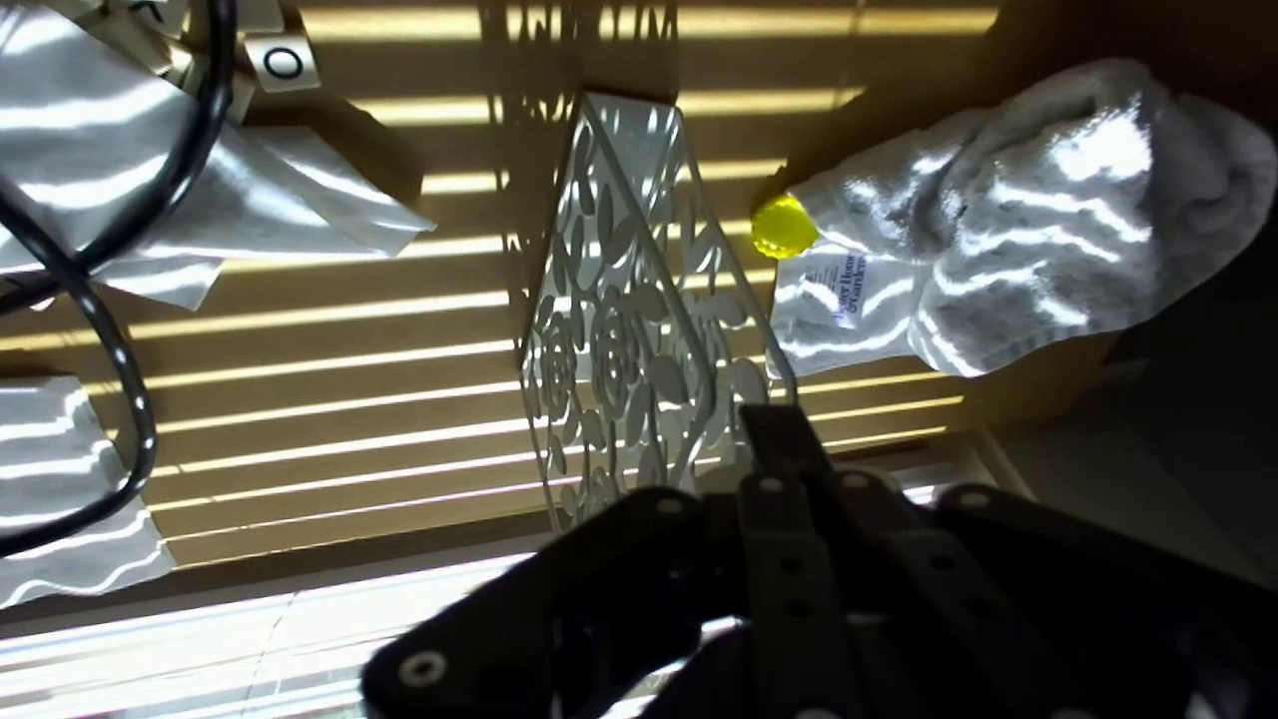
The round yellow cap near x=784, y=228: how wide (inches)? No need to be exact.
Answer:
1 in
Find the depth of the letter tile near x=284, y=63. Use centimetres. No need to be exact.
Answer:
24 cm
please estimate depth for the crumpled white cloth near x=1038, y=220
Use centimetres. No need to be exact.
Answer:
33 cm
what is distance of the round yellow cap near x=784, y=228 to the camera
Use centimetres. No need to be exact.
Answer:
34 cm
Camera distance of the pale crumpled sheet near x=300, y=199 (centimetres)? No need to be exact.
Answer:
27 cm
